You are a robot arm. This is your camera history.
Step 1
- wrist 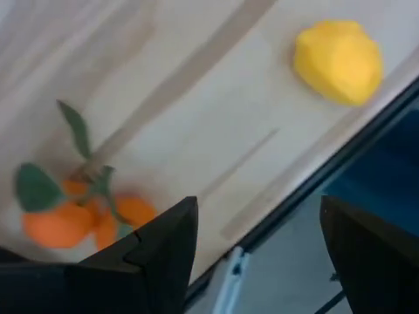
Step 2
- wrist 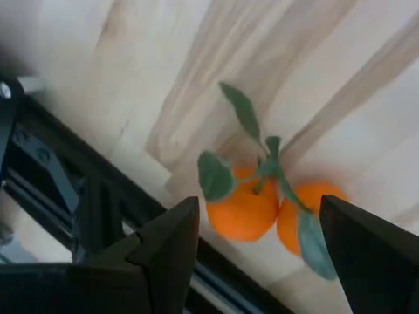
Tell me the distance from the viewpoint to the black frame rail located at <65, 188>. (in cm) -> 20.7 cm
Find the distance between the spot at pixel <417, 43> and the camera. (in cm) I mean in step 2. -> 12.7 cm
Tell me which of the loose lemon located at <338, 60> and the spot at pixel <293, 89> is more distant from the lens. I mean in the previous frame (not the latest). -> the spot at pixel <293, 89>
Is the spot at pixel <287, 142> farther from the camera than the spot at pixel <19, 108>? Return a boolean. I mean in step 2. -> false
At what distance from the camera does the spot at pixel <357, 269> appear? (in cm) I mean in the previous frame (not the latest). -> 7.6 cm
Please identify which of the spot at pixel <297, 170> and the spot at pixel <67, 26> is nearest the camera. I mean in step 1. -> the spot at pixel <67, 26>
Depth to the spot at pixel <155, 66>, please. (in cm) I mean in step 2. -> 18.3 cm
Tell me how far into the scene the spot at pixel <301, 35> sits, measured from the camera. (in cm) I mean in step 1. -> 17.6 cm
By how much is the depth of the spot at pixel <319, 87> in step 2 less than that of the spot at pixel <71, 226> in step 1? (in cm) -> 3.1 cm
